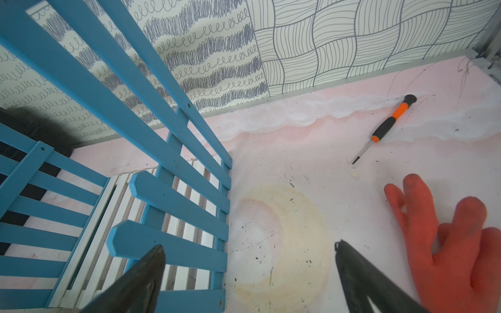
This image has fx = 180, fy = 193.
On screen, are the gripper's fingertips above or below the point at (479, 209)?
The gripper's fingertips appear below the point at (479, 209) in the image.
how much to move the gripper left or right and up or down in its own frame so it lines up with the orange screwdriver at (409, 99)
Move 0.245 metres right and 0.037 metres up.
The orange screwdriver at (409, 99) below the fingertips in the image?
No.
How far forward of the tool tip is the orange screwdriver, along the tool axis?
The orange screwdriver: 0.213 metres.
